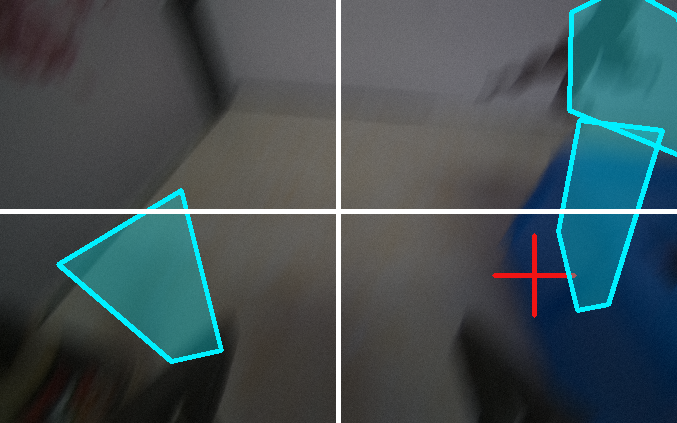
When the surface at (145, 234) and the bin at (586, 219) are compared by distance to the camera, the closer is the bin at (586, 219).
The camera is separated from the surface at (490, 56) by 14.3 in.
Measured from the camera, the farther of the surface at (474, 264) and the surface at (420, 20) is the surface at (420, 20).
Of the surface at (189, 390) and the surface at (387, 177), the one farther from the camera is the surface at (387, 177).
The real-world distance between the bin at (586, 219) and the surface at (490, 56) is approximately 13.4 in.
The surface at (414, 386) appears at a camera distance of 6.0 in.
